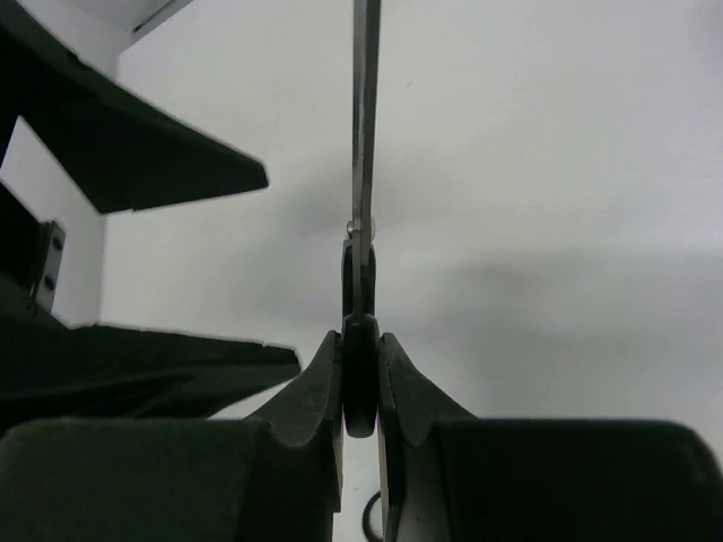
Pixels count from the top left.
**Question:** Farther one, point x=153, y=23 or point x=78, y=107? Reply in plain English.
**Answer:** Point x=153, y=23 is farther.

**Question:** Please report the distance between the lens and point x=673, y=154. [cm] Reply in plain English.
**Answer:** Depth: 20.5 cm.

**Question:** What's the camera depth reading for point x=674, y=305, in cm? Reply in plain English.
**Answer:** It's roughly 20.1 cm from the lens.

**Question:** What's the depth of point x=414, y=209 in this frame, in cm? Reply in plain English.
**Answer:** About 29.6 cm.

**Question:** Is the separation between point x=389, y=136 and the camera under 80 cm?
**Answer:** yep

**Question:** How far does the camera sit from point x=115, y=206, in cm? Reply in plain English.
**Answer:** Approximately 19.6 cm.

